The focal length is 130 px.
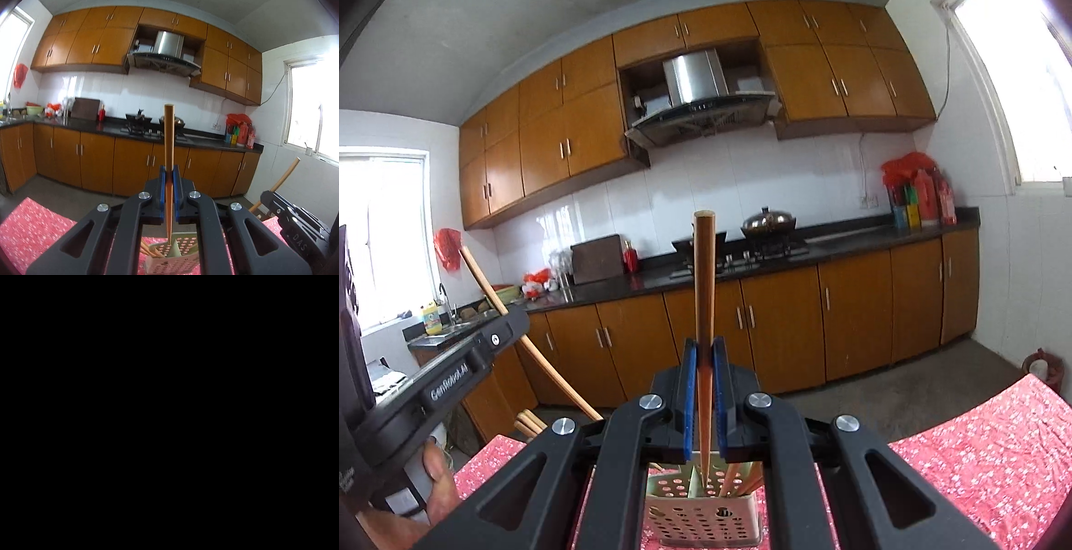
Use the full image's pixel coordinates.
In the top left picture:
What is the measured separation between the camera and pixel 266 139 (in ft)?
5.02

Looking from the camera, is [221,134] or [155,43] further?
[221,134]

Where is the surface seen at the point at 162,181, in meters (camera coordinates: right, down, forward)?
(-0.005, 0.033, 0.095)

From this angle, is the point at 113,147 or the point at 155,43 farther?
the point at 155,43

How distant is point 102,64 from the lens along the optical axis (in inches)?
46.91

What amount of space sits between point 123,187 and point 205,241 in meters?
1.42

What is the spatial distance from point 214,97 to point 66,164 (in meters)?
2.14

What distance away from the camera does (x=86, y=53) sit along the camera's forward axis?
109.6 centimetres

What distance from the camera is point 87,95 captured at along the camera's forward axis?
151.5 centimetres

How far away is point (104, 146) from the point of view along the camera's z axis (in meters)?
1.16

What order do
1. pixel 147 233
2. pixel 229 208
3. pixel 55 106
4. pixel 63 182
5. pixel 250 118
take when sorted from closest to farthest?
pixel 229 208 < pixel 147 233 < pixel 63 182 < pixel 55 106 < pixel 250 118

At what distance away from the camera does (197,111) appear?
186.4cm

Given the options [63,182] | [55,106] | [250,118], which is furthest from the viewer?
[250,118]

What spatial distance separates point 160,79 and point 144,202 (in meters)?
1.81

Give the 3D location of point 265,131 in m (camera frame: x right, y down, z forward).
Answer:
(1.380, -0.093, 1.571)

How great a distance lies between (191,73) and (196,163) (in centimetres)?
109.3

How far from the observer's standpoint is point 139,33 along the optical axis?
1355 mm

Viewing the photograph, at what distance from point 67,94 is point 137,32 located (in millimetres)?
1294

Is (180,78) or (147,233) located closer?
(147,233)

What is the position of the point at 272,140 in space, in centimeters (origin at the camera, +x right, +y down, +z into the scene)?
(139.6, 5.1, 141.8)

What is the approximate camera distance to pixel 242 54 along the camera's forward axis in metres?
1.47

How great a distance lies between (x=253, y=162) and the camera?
1.58m

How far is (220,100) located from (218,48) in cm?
79.1
